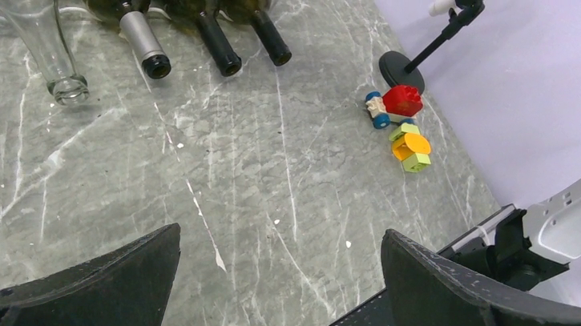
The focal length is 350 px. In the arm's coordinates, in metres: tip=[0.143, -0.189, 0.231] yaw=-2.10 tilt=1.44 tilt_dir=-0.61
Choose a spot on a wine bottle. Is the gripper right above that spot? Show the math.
Wine bottle: at (116, 14)
Spot straight below the gripper: (160, 316)
Gap right in the image ≈ -0.119 m
Gap up in the image ≈ 0.294 m
Image right, in the arm's axes = (cos(yaw), sin(yaw)) = (cos(-2.10), sin(-2.10)) = (-0.505, -0.863)
Image up, in the arm's axes = (-sin(yaw), cos(yaw)) = (0.863, -0.505)
Move = gap right · image right + gap up · image up = -0.119 · (-0.505, -0.863) + 0.294 · (0.863, -0.505) = (0.314, -0.046) m
Goal = tip + move = (0.143, -0.189) + (0.314, -0.046) = (0.457, -0.235) m
Distance to move = √(0.314² + (-0.046)²) = 0.317 m
Lined up (within 0.02 m)? 0.317 ≥ 0.02, so no
